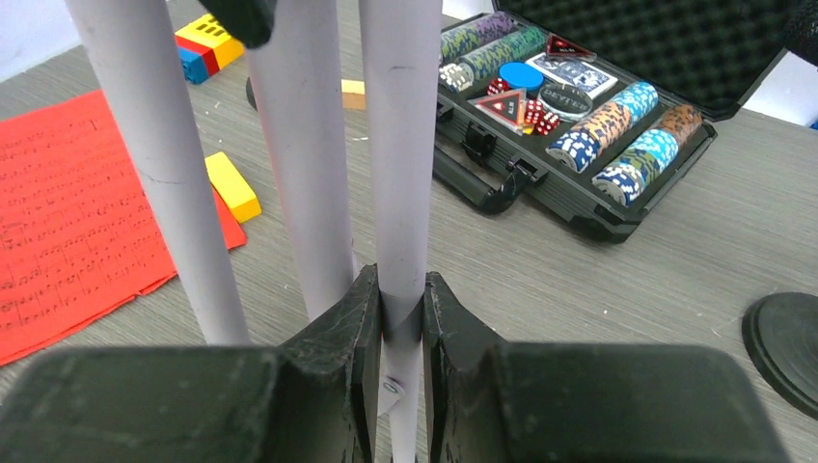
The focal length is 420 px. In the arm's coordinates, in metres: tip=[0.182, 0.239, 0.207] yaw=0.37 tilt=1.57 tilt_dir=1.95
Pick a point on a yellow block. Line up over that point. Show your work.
Yellow block: at (229, 182)
Going straight down, the gripper lands at: (401, 426)
Gap right in the image ~ -0.170 m
Gap up in the image ~ 0.204 m
Image right, in the arm's axes = (cos(yaw), sin(yaw)) = (cos(0.37), sin(0.37)) = (0.932, 0.362)
Image up, in the arm's axes = (-sin(yaw), cos(yaw)) = (-0.362, 0.932)
Move = gap right * image right + gap up * image up = -0.170 * (0.932, 0.362) + 0.204 * (-0.362, 0.932) = (-0.232, 0.129) m
Goal = tip + move = (0.182, 0.239) + (-0.232, 0.129) = (-0.050, 0.368) m
Length of the move = sqrt((-0.232)**2 + 0.129**2) = 0.265 m
Lined up to begin with (within 0.02 m)? 0.265 >= 0.02, so no
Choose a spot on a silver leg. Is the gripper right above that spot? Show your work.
Silver leg: at (126, 29)
Going straight down, the gripper lands at: (401, 426)
Gap right in the image ~ -0.045 m
Gap up in the image ~ -0.014 m (measured in the arm's xy plane; from this camera angle, the point appears above the landing spot)
Image right, in the arm's axes = (cos(yaw), sin(yaw)) = (cos(0.37), sin(0.37)) = (0.932, 0.362)
Image up, in the arm's axes = (-sin(yaw), cos(yaw)) = (-0.362, 0.932)
Move = gap right * image right + gap up * image up = -0.045 * (0.932, 0.362) + (-0.014) * (-0.362, 0.932) = (-0.037, -0.029) m
Goal = tip + move = (0.182, 0.239) + (-0.037, -0.029) = (0.145, 0.210) m
Length of the move = sqrt((-0.037)**2 + (-0.029)**2) = 0.047 m
Lined up (within 0.02 m)? 0.047 >= 0.02, so no
